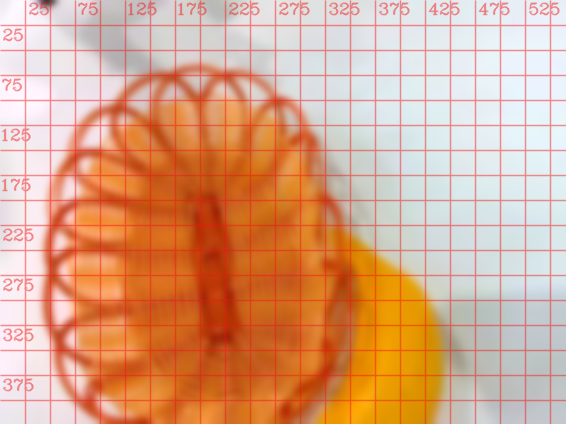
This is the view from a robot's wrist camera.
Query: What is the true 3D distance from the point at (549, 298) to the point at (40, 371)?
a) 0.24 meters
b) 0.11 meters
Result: a)
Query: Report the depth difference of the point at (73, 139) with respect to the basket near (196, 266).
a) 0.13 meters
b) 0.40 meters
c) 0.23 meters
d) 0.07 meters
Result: d)
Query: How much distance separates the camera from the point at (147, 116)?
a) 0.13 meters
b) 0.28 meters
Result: b)
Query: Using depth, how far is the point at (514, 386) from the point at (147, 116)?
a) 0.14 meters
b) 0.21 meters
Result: b)
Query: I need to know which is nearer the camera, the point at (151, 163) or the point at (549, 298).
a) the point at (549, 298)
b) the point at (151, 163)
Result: a)
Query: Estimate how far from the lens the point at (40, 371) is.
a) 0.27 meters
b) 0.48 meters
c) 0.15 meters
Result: a)
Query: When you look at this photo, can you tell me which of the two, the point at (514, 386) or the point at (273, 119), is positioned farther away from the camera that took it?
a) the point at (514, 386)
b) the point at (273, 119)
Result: b)
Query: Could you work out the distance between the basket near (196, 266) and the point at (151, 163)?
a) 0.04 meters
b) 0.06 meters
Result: b)
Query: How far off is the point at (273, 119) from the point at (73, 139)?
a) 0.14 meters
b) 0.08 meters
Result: a)
